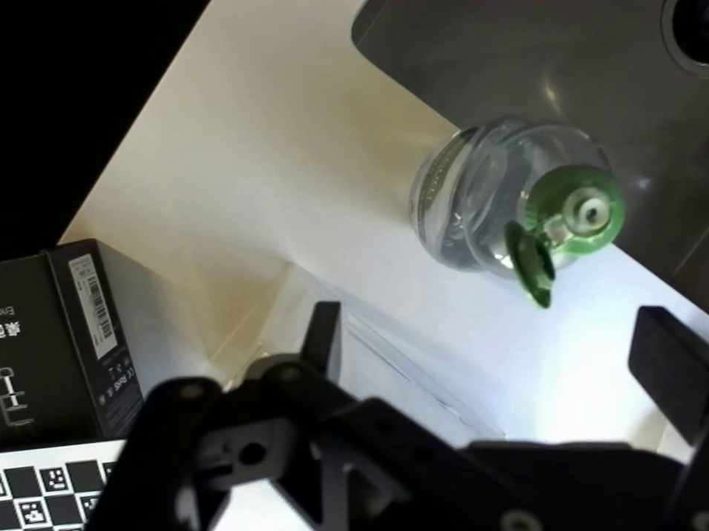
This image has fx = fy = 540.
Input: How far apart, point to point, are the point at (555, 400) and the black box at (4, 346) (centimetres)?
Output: around 38.2 centimetres
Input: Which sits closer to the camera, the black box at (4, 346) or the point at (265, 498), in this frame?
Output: the black box at (4, 346)
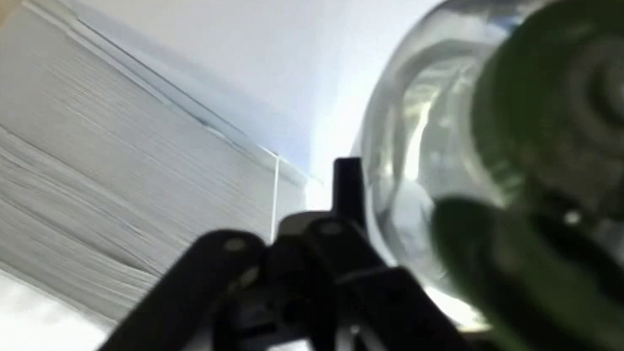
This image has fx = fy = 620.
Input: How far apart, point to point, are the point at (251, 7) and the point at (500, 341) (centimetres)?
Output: around 31.9 centimetres
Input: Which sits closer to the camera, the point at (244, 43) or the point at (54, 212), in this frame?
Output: the point at (54, 212)
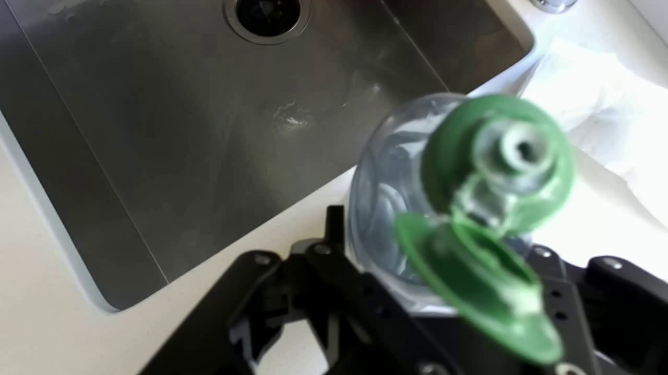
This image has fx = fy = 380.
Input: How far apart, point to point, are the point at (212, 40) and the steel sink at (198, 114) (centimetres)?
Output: around 10.6 centimetres
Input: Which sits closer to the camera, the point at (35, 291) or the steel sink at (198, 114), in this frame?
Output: the point at (35, 291)
